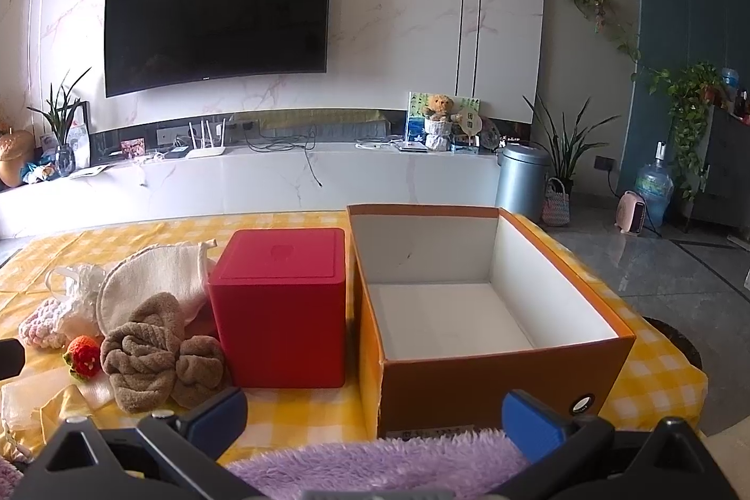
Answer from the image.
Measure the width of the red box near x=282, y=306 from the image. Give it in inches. ~4.6 inches
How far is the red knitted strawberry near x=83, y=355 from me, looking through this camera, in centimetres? ~33.2 centimetres
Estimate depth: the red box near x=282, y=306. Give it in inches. ~12.9 inches
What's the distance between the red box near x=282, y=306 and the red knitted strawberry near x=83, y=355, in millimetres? ~236 millimetres
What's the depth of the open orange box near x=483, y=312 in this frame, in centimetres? ~51.0 centimetres
